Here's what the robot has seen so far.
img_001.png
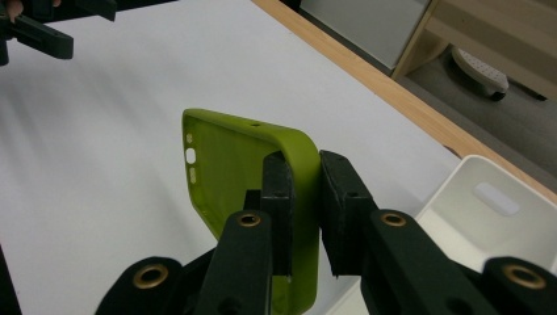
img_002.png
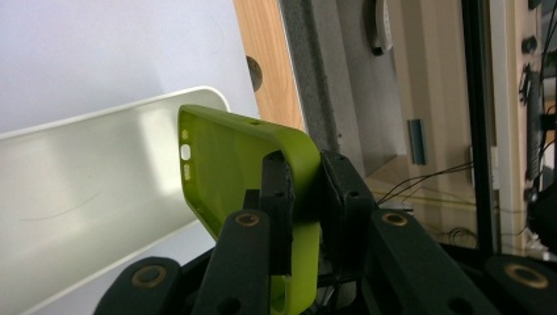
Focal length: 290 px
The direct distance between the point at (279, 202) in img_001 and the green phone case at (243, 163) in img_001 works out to 7.1cm.
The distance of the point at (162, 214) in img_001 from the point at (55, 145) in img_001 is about 15.6cm.
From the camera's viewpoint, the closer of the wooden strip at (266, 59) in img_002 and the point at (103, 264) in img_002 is the point at (103, 264) in img_002.
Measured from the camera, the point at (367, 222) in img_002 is 7.5cm away.
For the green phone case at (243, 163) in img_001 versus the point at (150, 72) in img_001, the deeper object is the point at (150, 72) in img_001.
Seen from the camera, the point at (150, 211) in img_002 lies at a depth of 28.1cm.
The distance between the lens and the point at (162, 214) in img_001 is 29.3cm.
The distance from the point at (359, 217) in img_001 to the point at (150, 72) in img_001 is 43.3cm.
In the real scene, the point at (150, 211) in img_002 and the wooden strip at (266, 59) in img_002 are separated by 25.5cm, point to point.
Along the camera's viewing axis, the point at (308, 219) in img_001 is 9.2cm out.
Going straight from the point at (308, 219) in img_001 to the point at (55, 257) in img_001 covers 27.1cm.
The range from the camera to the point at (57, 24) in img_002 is 23.1cm.
